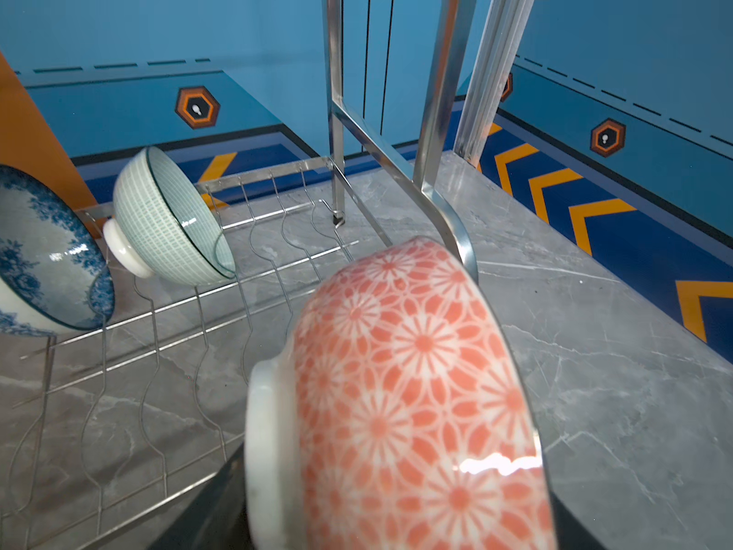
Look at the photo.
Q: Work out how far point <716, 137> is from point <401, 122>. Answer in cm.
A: 39.9 cm
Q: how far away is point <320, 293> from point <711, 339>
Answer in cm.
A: 54.6 cm
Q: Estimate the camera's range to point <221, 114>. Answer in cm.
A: 38.2 cm
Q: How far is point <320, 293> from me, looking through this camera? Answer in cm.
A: 9.0 cm
